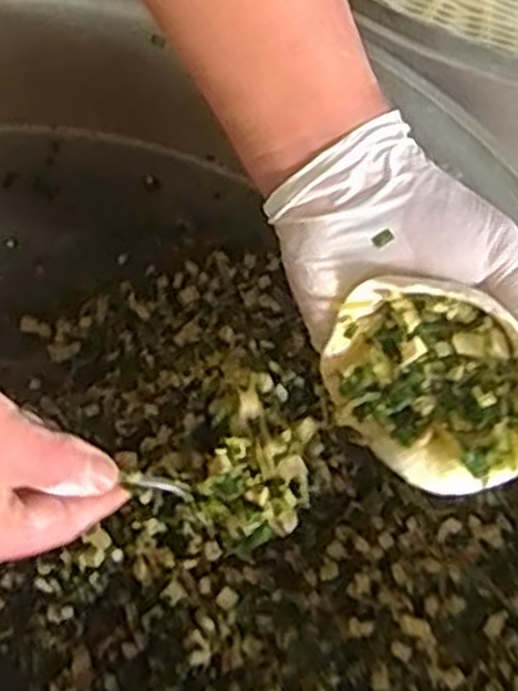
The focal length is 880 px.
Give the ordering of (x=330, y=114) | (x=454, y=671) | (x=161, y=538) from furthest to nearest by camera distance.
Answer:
(x=161, y=538)
(x=454, y=671)
(x=330, y=114)

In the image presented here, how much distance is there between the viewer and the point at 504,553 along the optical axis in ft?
1.457

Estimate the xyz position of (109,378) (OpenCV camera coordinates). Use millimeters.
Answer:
(-92, 20, 549)

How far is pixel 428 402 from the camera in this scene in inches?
14.44

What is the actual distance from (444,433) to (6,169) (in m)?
0.330

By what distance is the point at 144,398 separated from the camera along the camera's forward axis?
1.643 ft

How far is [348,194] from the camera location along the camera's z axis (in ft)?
1.151

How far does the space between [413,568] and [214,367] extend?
0.491 feet

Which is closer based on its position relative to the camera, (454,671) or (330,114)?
(330,114)

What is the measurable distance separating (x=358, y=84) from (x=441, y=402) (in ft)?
0.444

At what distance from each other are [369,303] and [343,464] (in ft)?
0.477

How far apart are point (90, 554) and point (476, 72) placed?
1.081 feet

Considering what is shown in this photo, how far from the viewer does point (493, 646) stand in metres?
0.444

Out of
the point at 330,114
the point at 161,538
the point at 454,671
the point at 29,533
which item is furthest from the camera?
the point at 161,538

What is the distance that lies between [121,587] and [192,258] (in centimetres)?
20.5

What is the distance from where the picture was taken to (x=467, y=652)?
0.438 m

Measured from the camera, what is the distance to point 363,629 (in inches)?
17.49

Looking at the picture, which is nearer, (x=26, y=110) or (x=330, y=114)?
(x=330, y=114)

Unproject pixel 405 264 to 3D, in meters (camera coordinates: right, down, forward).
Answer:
(0.059, -0.033, 0.351)

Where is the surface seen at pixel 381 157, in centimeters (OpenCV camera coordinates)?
(5.0, -7.6, 34.9)

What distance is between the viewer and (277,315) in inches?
20.72

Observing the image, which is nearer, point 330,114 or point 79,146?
point 330,114

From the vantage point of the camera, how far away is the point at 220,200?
1.765ft
